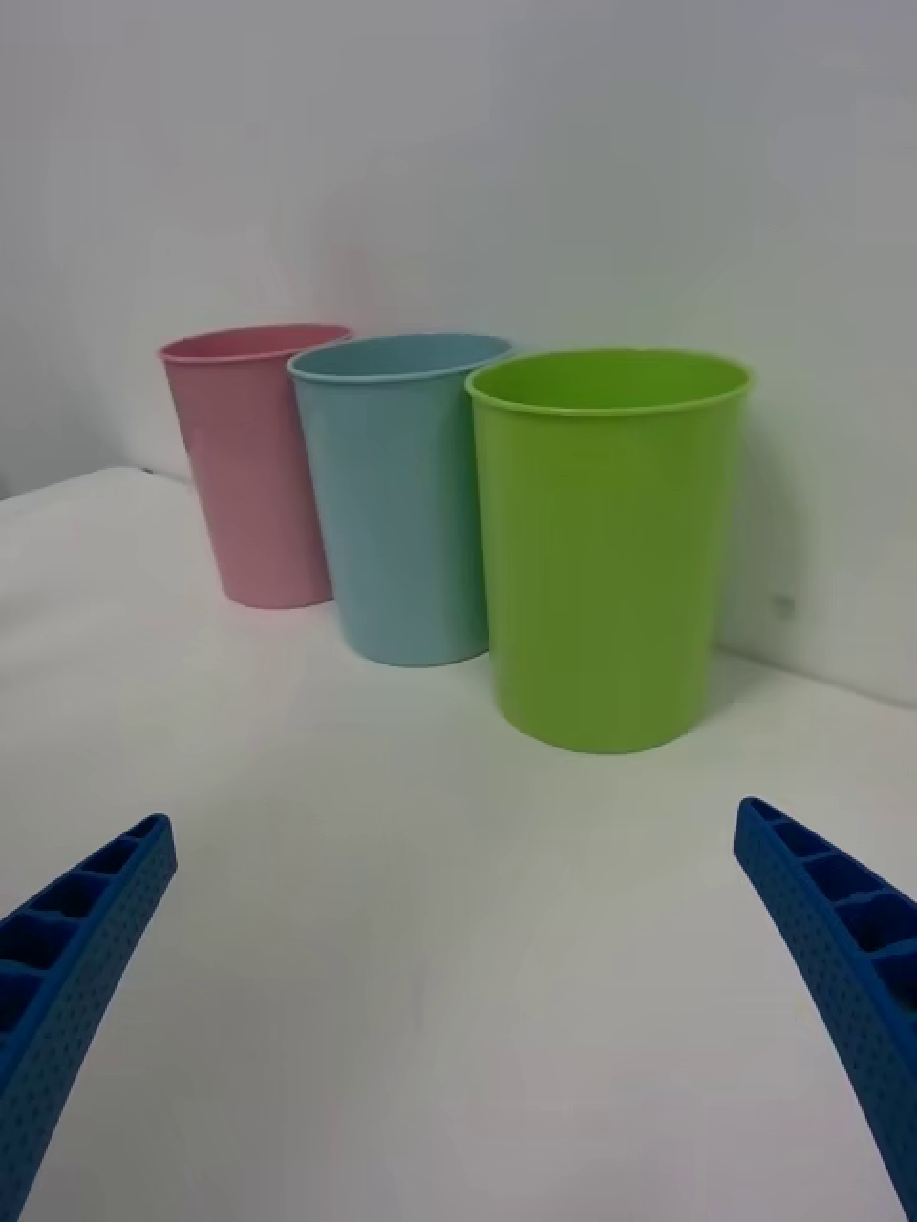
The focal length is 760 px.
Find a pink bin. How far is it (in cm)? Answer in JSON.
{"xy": [251, 468], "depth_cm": 61.2}
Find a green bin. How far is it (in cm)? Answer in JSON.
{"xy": [608, 554], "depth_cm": 41.2}
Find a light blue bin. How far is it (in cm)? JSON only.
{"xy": [398, 506], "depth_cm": 51.7}
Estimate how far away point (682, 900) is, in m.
0.380
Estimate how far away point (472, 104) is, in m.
0.517
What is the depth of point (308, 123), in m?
0.614
